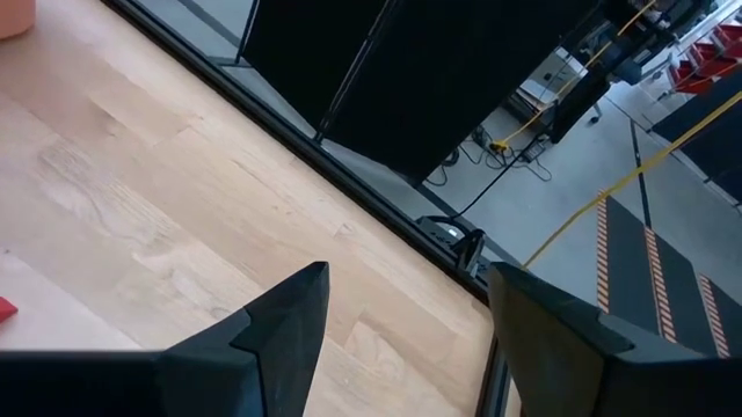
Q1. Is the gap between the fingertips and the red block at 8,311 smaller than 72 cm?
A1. yes

